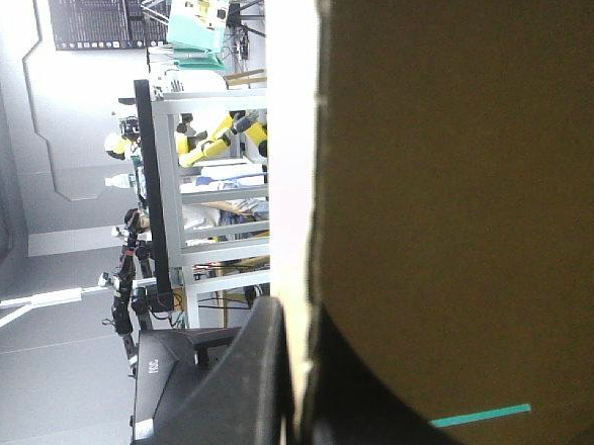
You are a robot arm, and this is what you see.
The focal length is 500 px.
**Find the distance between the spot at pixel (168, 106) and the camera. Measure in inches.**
63.7 inches

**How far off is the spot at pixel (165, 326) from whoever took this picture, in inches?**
86.1 inches

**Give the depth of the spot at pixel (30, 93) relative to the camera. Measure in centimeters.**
471.5 centimeters

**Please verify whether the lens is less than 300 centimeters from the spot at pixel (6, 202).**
No

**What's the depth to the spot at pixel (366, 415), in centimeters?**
7.1 centimeters

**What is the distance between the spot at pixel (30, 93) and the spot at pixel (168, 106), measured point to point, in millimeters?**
3847 millimeters

